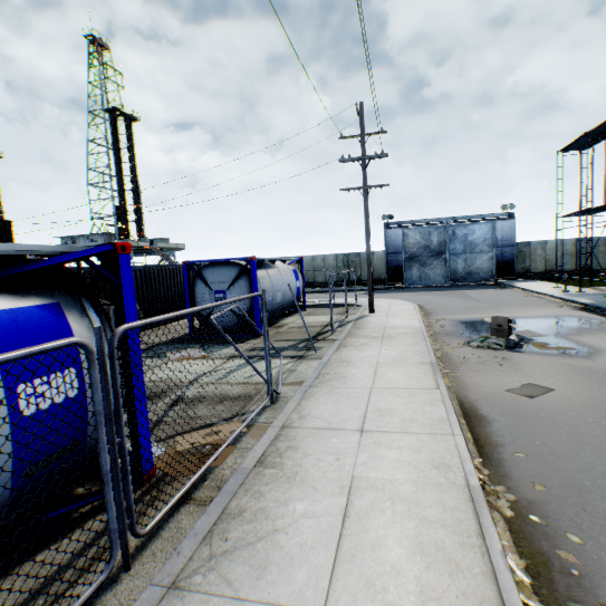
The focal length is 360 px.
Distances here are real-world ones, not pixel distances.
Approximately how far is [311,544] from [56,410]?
2.75 meters

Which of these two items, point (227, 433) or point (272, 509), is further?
point (227, 433)

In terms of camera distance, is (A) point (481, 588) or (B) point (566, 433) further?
(B) point (566, 433)

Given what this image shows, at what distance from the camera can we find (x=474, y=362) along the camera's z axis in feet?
30.2

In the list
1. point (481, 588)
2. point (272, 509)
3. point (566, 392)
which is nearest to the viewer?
point (481, 588)

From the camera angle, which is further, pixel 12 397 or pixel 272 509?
pixel 272 509

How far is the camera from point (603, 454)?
4.73 m

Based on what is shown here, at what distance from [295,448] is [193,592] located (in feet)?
7.64

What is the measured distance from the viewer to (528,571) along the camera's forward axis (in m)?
3.13

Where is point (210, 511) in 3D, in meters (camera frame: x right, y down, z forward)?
(-1.00, 2.29, 4.01)

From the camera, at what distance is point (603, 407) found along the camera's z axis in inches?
240

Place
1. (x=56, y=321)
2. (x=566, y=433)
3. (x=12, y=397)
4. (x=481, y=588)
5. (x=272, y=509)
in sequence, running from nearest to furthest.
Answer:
(x=481, y=588) < (x=12, y=397) < (x=56, y=321) < (x=272, y=509) < (x=566, y=433)

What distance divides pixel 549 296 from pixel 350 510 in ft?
70.5

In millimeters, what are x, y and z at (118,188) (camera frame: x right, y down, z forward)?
(-25936, -16303, 51617)

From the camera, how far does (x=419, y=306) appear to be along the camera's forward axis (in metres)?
20.2

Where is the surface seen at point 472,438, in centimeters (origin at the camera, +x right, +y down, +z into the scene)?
(264, 209, 546)

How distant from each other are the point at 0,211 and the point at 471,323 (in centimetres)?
8346

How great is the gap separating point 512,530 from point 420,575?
133 cm

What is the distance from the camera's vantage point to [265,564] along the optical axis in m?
3.25

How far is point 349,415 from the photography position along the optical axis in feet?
20.1

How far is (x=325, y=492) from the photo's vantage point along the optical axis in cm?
416

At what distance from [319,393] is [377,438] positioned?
2.14 m

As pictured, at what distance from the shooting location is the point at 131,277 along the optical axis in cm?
449
